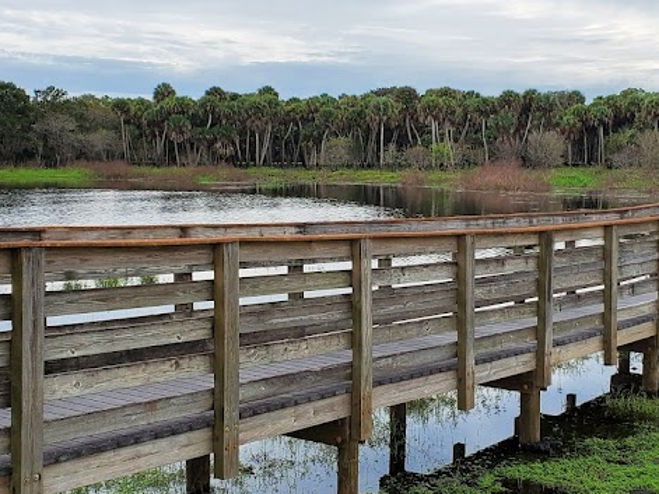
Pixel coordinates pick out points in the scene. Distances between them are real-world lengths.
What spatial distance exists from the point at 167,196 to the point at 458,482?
180 feet

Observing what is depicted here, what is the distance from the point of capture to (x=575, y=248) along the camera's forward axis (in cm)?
1054

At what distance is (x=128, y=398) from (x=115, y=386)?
0.62 m

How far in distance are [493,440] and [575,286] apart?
1.89 meters

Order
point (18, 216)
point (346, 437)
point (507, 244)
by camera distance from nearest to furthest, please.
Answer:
point (346, 437)
point (507, 244)
point (18, 216)

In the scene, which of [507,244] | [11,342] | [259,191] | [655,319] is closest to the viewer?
[11,342]

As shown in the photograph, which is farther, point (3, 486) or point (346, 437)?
point (346, 437)

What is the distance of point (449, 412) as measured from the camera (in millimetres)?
11712

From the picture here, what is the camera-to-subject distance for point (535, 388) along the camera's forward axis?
390 inches

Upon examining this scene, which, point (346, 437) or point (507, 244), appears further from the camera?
point (507, 244)

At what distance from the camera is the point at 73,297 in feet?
19.2

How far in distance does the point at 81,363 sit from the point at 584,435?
18.8 ft

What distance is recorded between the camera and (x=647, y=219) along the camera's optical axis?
445 inches

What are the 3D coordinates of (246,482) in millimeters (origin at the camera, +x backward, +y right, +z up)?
(-9397, -782, -2229)

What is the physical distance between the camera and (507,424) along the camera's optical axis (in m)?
11.3

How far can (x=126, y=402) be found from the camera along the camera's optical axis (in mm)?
6469

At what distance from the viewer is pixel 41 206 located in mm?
49136

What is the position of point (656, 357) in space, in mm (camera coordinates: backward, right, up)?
(-11931, 3958, -1336)

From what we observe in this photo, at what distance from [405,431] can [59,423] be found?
551cm

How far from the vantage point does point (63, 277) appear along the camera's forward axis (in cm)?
600

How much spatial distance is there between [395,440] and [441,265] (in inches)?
107

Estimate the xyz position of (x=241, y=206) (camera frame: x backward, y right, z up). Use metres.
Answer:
(-51.70, -4.59, 2.11)
